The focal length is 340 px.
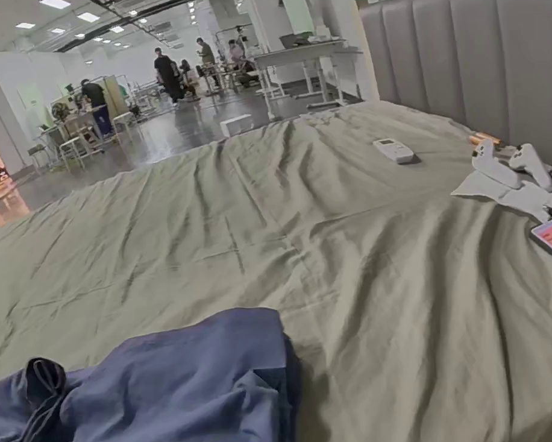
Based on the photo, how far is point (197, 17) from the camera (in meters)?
6.74

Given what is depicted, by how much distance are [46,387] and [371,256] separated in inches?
15.76

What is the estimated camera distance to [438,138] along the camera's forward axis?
2.547 feet

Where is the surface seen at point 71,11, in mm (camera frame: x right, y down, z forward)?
(-3953, -4982, 5908)

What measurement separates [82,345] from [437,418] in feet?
1.30

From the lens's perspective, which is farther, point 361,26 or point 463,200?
point 361,26

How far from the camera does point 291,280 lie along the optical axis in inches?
16.25

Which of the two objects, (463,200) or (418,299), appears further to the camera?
(463,200)

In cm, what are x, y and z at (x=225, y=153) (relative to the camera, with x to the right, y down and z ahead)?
(-13.9, -19.7, 98.8)

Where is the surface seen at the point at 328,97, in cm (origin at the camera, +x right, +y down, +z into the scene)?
(71.0, -152.3, 418.4)

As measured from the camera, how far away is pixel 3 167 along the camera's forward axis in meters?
5.78

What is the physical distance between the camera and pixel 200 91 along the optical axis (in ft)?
23.50

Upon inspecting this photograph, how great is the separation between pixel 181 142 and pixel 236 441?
13.749 feet

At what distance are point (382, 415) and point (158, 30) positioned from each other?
8.24 metres

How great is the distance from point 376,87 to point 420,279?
40.54 inches

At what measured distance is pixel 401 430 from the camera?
0.731ft

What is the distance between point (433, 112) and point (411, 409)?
3.007ft

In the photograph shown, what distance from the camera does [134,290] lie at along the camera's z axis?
45.0 cm

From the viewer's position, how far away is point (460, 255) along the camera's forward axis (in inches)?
15.64

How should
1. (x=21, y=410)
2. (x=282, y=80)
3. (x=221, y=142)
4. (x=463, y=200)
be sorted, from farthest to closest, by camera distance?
(x=282, y=80)
(x=221, y=142)
(x=463, y=200)
(x=21, y=410)

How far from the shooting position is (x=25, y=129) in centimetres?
570.6

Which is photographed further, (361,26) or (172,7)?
(172,7)

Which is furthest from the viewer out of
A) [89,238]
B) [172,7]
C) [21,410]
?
[172,7]
